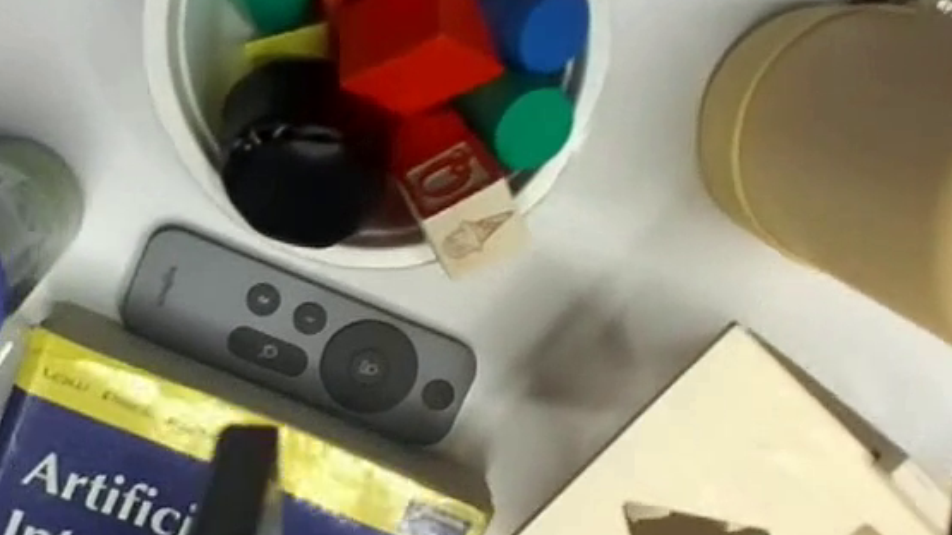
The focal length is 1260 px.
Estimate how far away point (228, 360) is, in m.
0.498
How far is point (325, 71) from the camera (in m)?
0.414
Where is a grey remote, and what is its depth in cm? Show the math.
Location: (299, 338)
Edge pixels: (134, 268), (460, 405)
Apparent size = √((460 − 134)² + (405 − 268)²) = 354 px
True size ≈ 14.0 cm
Depth = focal length × true size ÷ apparent size = 1260 × 14.0 ÷ 354 = 49.8 cm
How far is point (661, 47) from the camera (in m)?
0.484
